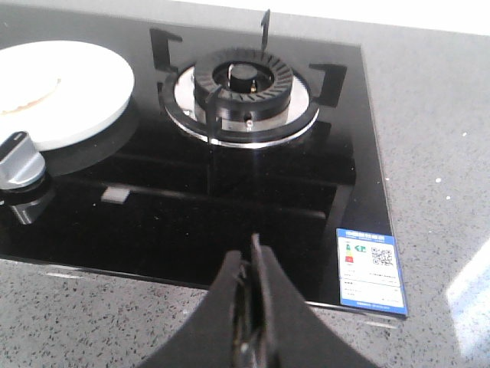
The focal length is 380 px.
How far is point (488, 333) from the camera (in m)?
0.266
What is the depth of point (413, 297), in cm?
28.3
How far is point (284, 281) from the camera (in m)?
0.085
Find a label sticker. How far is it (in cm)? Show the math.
Position in the image: (370, 275)
Opposite edges: (339, 273), (400, 270)
Size in pixels = √((400 − 339)² + (273 − 270)²) = 61 px
True size ≈ 4.8 cm
Distance = focal length × true size / size in pixels = 380 × 4.8 / 61 = 29.9 cm
